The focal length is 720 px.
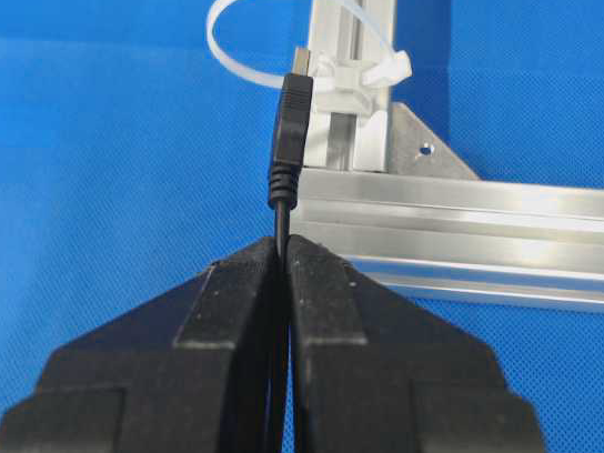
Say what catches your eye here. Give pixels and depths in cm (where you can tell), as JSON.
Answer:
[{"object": "thin black flexible wire", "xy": [291, 136]}, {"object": "triangular corner bracket", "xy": [420, 151], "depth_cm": 23.4}]

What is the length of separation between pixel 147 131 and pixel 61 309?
0.07 m

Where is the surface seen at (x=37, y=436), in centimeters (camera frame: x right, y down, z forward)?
(-2.4, 1.9, 6.6)

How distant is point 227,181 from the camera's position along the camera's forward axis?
253 mm

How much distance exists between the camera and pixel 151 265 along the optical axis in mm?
239

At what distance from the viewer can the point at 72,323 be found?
231 millimetres

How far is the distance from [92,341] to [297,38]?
216 millimetres

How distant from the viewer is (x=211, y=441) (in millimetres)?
66

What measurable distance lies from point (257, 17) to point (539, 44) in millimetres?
109

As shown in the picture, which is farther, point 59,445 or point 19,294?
point 19,294

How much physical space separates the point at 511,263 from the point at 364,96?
68mm

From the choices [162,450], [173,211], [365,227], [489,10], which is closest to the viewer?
[162,450]

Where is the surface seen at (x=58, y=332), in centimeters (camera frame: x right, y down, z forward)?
(-7.8, 3.4, 23.0)

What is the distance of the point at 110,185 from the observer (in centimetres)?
25.3

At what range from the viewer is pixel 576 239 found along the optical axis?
0.700 feet

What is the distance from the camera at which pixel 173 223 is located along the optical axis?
0.25 m

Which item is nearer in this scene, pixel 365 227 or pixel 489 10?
pixel 365 227

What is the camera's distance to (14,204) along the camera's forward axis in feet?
0.82
